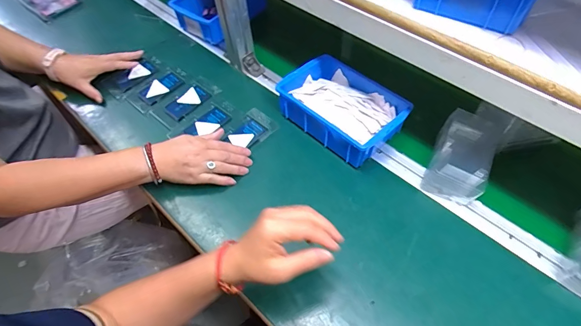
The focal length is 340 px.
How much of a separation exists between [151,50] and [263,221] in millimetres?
598

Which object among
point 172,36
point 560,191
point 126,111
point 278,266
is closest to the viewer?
point 278,266

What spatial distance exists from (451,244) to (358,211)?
13.7 centimetres

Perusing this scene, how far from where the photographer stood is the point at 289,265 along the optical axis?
0.365 metres

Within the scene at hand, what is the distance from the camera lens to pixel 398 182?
55.8 centimetres

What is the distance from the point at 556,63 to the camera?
0.372 metres

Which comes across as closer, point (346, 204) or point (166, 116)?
point (346, 204)

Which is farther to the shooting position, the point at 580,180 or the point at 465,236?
the point at 580,180

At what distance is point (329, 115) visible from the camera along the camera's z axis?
57.2cm

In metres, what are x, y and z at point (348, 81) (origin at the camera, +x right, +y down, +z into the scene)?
(0.107, -0.150, 0.636)

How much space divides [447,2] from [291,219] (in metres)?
0.312

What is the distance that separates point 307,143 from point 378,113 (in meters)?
0.130

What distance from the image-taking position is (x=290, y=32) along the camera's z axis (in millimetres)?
974

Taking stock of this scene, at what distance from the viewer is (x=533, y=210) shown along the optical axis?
59.4 centimetres

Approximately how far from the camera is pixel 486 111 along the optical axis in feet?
1.906

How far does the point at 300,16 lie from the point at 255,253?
74.1 centimetres

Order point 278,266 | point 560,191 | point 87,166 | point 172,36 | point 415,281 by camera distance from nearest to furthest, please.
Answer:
point 278,266
point 415,281
point 87,166
point 560,191
point 172,36

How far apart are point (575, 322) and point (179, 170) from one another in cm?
56.9

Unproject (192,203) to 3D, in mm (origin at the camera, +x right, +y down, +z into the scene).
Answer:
(-159, 66, 559)

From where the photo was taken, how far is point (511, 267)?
47.6 centimetres

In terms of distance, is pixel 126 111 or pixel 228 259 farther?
pixel 126 111

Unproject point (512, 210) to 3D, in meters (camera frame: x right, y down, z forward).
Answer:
(0.391, 0.084, 0.607)

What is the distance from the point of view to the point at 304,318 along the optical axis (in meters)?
0.448
